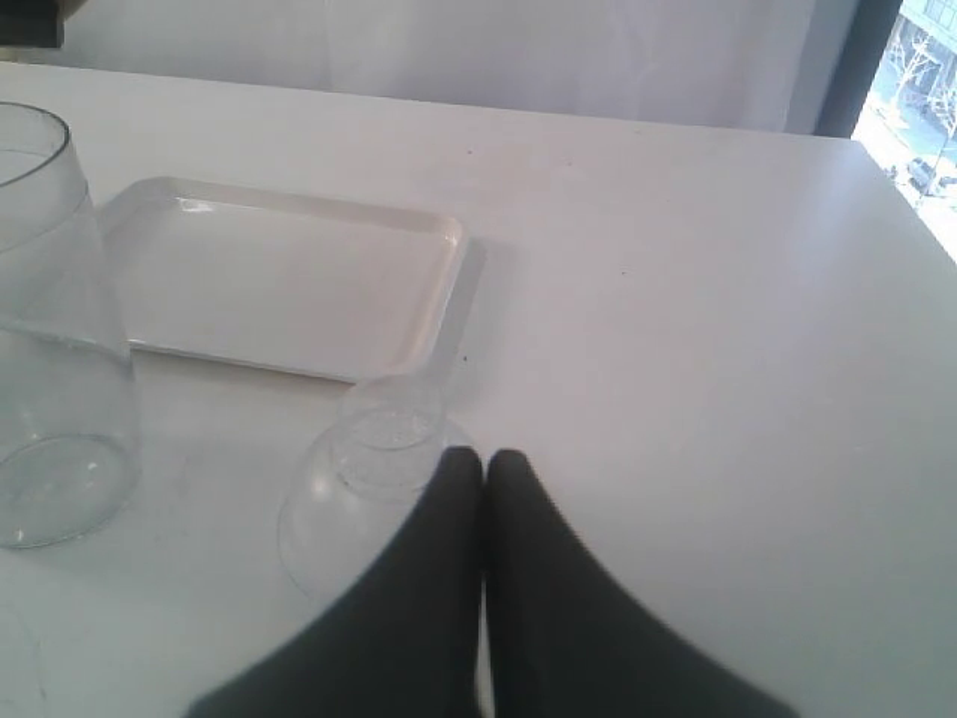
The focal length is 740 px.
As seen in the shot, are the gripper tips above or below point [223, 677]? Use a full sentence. In the shot, the gripper tips are above point [223, 677].
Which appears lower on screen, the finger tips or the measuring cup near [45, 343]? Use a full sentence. In the frame, the finger tips appear lower than the measuring cup near [45, 343].
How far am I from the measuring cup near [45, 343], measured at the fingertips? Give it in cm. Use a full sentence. Measured at the fingertips, my distance to the measuring cup near [45, 343] is 21.0 cm.
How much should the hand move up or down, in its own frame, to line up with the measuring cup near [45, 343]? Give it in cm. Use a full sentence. For the arm to point straight at the measuring cup near [45, 343], its up/down shift in the gripper's frame is 2.2 cm down.
